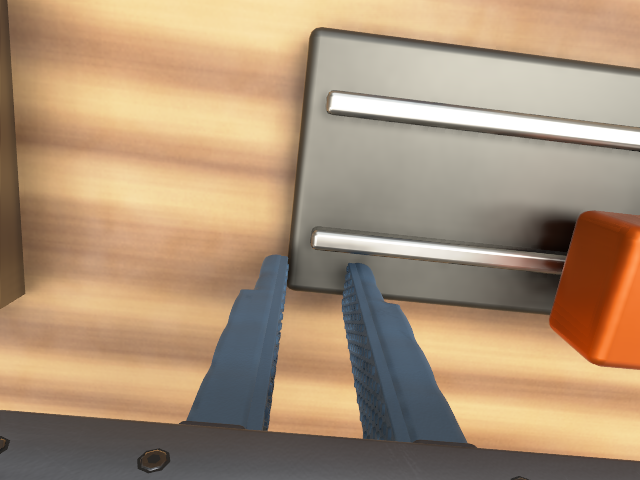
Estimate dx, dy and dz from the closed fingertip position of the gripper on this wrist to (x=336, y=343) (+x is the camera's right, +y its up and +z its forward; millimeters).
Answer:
(11, -37, 30)

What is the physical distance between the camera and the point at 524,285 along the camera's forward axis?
210mm

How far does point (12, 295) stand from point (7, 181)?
5.7 centimetres

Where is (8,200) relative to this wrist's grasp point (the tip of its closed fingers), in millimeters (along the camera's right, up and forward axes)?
(-145, 39, -4)

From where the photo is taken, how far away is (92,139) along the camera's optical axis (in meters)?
0.204

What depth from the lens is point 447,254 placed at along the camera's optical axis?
197 mm

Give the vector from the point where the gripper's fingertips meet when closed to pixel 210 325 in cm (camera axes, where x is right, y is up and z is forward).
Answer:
(-5.7, -2.6, 2.5)

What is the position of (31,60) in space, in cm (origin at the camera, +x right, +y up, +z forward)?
(-13.0, 8.1, 19.4)

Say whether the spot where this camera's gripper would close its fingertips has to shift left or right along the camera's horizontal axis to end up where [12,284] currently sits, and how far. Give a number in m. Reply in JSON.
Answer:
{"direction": "left", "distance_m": 0.150}

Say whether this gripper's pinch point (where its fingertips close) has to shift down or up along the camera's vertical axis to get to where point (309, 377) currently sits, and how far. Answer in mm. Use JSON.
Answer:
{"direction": "down", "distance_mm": 57}

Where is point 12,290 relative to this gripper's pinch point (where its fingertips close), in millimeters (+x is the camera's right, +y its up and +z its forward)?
(-151, -5, 6)

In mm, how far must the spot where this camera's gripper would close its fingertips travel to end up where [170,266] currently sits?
77

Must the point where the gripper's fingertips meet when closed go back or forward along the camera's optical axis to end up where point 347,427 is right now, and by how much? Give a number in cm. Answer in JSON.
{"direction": "forward", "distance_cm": 4.5}

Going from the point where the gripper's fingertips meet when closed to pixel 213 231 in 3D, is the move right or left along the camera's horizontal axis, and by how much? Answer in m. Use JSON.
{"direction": "left", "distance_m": 0.052}

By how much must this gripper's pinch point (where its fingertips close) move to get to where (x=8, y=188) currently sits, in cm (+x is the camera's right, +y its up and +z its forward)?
(-14.4, 4.5, -0.5)

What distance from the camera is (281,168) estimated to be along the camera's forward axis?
8.27 inches

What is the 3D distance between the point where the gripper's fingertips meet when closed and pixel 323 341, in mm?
46

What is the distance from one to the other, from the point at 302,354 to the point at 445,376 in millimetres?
82

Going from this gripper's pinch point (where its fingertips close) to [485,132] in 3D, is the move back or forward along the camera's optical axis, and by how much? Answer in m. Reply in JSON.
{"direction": "back", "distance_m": 0.023}
